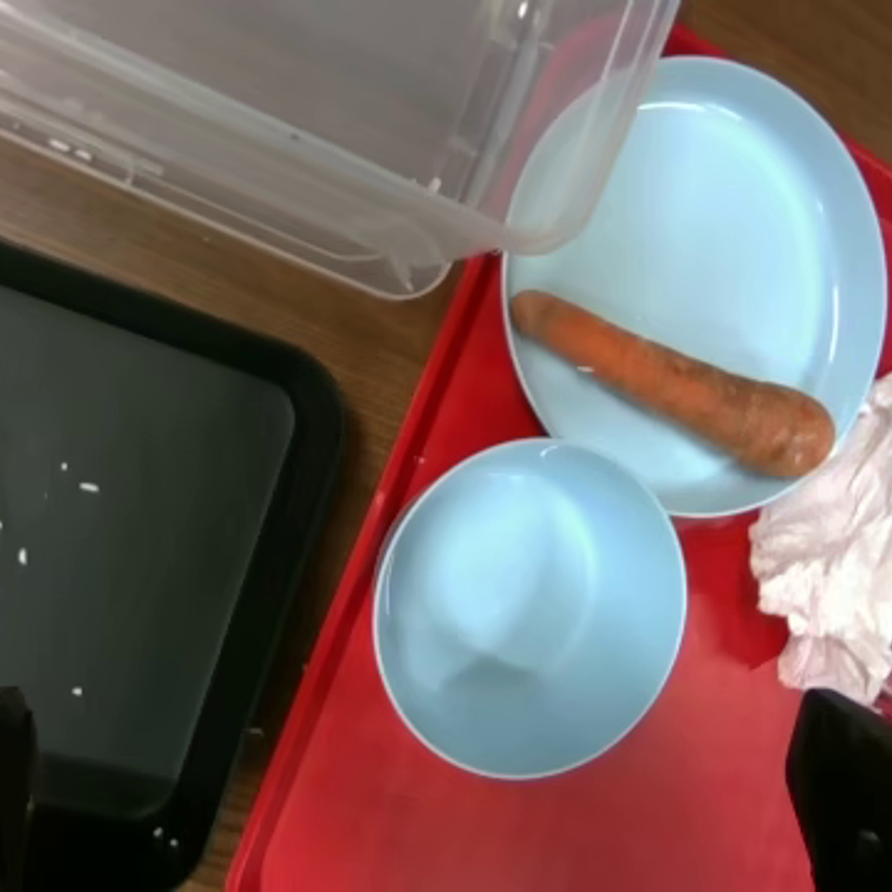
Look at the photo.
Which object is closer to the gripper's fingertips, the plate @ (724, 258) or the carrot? the carrot
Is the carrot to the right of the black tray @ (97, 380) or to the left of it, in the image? right
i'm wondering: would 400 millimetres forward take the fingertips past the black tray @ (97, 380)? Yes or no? yes
